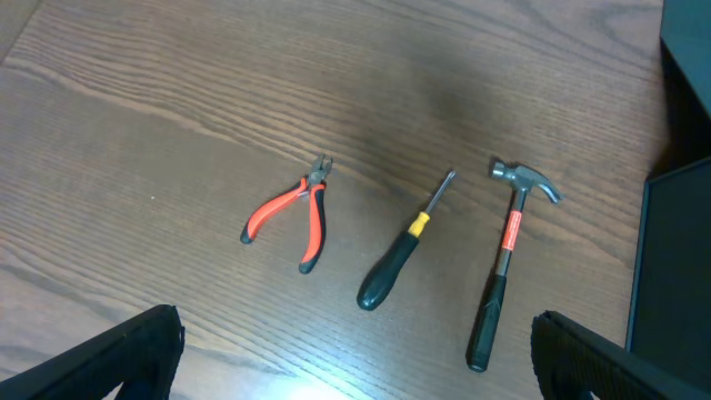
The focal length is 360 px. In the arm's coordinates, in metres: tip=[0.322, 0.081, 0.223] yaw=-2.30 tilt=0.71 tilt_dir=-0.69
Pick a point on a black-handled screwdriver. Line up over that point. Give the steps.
Black-handled screwdriver: pixel (379, 282)
Where the gripper would land: (364, 305)
Error right in the picture ≈ 0.012 m
Error up in the picture ≈ 0.019 m
Picture right, in the arm's axes = (cos(yaw), sin(yaw)) = (cos(-2.30), sin(-2.30)) = (-0.666, -0.746)
Picture up, in the arm's axes = (-sin(yaw), cos(yaw)) = (0.746, -0.666)
Move = error right × picture right + error up × picture up = 0.012 × (-0.666, -0.746) + 0.019 × (0.746, -0.666) = (0.006, -0.022) m
Target = tip + move = (0.322, 0.081) + (0.006, -0.022) = (0.328, 0.059) m
Length of the move = √(0.006² + (-0.022)²) = 0.023 m
Lined up to begin with (within 0.02 m)? 0.023 ≥ 0.02, so no
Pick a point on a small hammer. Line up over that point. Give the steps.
Small hammer: pixel (517, 173)
Where the gripper would land: (364, 305)
Error right in the picture ≈ 0.140 m
Error up in the picture ≈ 0.118 m
Picture right, in the arm's axes = (cos(yaw), sin(yaw)) = (cos(-2.30), sin(-2.30)) = (-0.666, -0.746)
Picture up, in the arm's axes = (-sin(yaw), cos(yaw)) = (0.746, -0.666)
Move = error right × picture right + error up × picture up = 0.140 × (-0.666, -0.746) + 0.118 × (0.746, -0.666) = (-0.005, -0.183) m
Target = tip + move = (0.322, 0.081) + (-0.005, -0.183) = (0.317, -0.102) m
Length of the move = √((-0.005)² + (-0.183)²) = 0.183 m
Lined up to begin with (within 0.02 m)? 0.183 ≥ 0.02, so no
